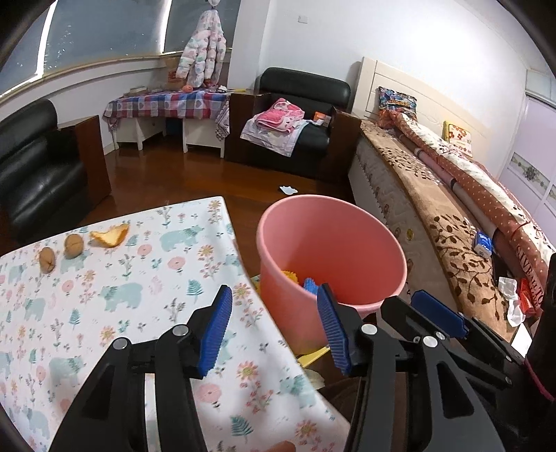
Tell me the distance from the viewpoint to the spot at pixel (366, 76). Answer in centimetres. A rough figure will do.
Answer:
136
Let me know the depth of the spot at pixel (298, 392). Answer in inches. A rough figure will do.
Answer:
6
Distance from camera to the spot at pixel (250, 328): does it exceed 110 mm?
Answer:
Yes.
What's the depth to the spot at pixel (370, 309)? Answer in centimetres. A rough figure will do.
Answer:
21
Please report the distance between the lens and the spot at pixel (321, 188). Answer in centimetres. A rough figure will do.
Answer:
145
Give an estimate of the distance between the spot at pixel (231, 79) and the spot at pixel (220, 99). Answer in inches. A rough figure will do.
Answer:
25
